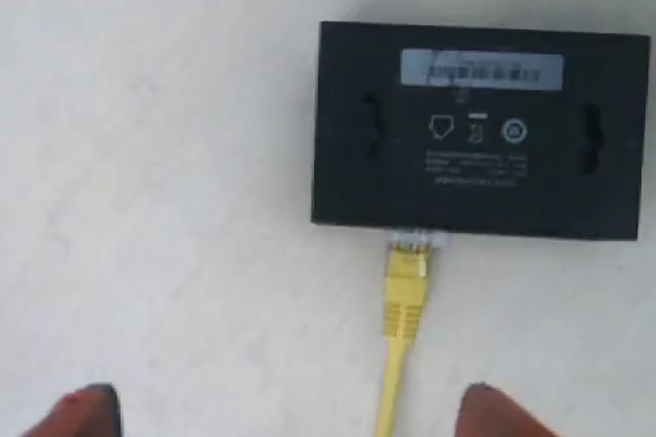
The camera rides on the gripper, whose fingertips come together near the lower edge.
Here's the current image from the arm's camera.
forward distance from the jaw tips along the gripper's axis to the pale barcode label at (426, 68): 6.5 cm
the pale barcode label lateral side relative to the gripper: right
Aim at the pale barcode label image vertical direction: up
